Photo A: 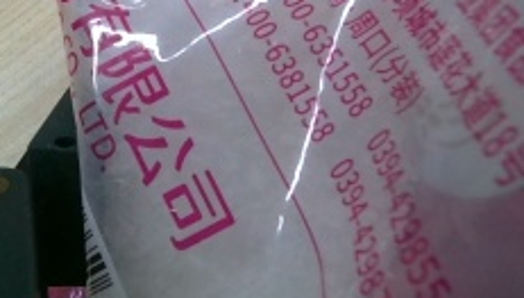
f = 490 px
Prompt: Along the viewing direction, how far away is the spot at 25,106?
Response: approx. 0.110 metres

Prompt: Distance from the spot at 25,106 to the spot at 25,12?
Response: approx. 0.028 metres

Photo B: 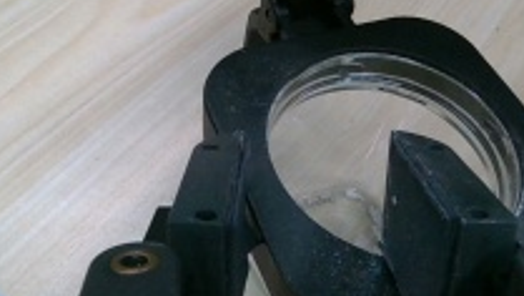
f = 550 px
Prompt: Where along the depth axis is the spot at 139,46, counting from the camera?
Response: approx. 0.246 metres

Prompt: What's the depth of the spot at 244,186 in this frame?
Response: approx. 0.094 metres

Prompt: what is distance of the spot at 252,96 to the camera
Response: approx. 0.113 metres

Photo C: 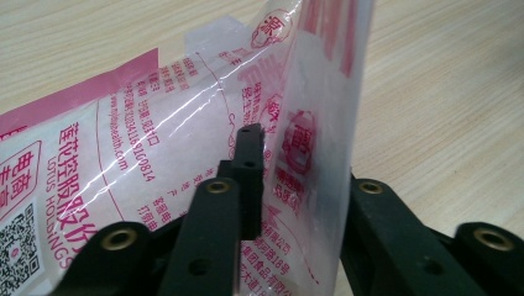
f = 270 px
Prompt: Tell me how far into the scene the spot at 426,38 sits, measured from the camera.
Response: approx. 0.175 metres

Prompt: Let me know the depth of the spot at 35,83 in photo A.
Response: approx. 0.112 metres

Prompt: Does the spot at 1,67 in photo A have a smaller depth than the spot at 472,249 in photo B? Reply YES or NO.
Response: NO

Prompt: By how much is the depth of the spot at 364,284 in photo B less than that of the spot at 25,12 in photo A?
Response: 0.031 metres

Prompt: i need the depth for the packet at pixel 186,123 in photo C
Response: approx. 0.128 metres

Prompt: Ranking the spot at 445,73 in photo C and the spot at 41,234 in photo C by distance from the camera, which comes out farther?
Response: the spot at 445,73 in photo C

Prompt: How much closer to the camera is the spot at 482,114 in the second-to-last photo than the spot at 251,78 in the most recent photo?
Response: 0.020 metres

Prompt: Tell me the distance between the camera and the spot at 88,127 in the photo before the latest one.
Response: approx. 0.217 metres

